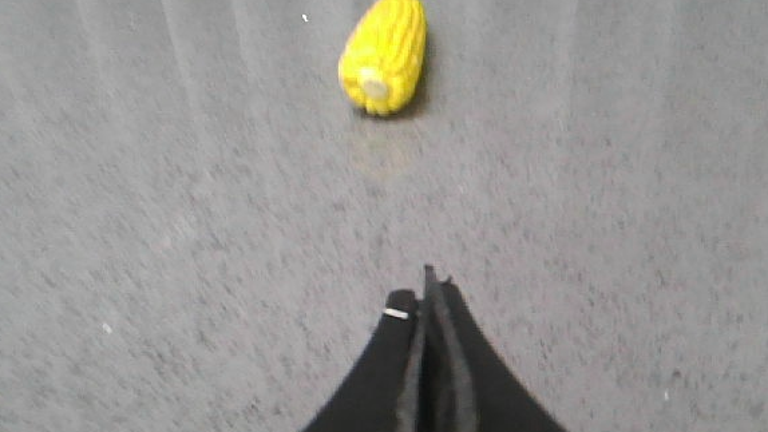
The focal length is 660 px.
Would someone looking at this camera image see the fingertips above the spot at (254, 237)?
No
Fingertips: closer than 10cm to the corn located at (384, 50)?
No
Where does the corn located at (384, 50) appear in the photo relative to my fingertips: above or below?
Above
